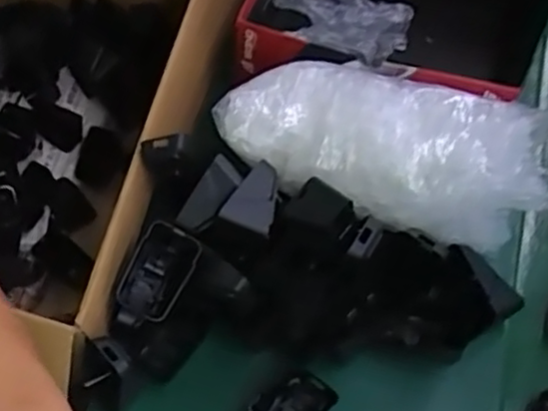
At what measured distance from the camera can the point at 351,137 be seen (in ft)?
1.798

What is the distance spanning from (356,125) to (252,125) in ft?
0.257

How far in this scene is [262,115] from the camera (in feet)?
1.819

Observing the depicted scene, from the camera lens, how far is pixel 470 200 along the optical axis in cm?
53.6

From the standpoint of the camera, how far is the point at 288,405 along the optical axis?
520 millimetres

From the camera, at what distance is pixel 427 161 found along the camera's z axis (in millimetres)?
544

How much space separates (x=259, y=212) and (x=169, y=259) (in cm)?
7.7

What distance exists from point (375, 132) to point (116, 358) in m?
0.259

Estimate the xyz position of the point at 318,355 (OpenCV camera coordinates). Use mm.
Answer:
(34, 116, 535)

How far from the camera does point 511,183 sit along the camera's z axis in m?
0.529

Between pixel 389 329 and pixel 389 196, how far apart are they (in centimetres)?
10.3

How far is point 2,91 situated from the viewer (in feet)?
2.882

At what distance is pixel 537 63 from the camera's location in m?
0.732

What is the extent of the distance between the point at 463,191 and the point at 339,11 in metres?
0.256

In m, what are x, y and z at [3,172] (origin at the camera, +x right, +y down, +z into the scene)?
(-0.332, -0.044, 0.820)

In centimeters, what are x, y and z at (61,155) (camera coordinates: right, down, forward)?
(-27.2, -6.6, 86.7)

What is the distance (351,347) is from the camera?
54.0 centimetres
